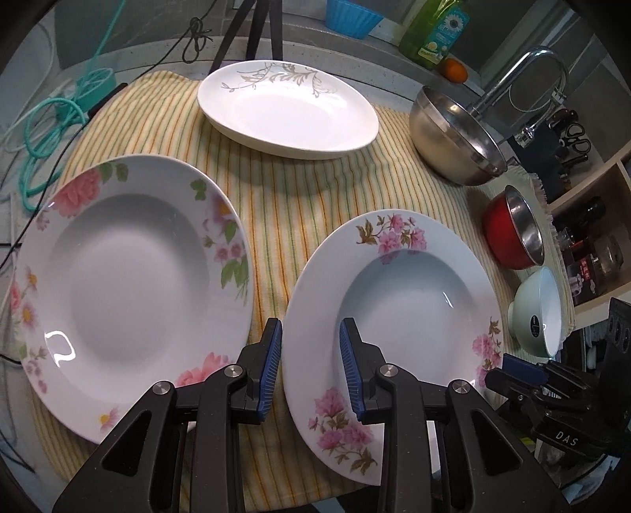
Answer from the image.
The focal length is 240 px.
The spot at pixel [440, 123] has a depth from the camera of 0.19 metres.
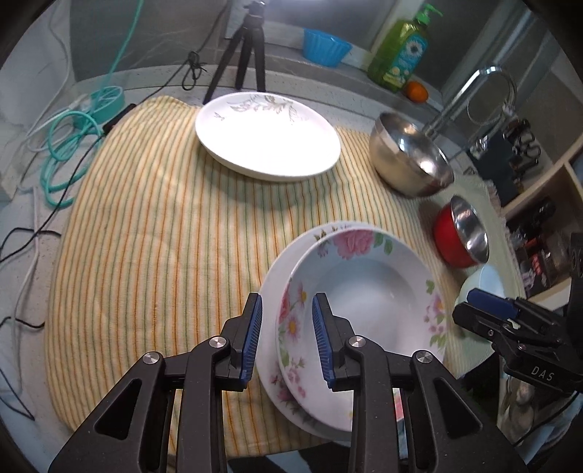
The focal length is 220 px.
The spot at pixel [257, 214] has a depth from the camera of 0.21 metres.
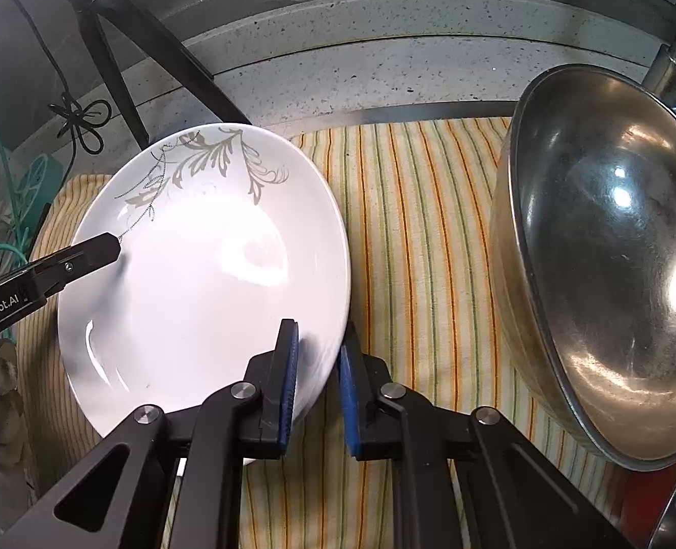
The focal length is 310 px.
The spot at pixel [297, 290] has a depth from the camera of 0.14 metres.
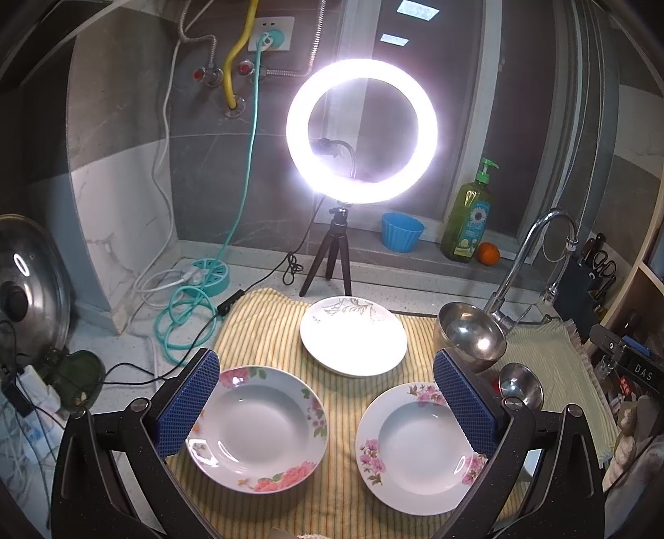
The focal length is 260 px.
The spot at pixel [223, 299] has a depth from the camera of 0.50 metres.
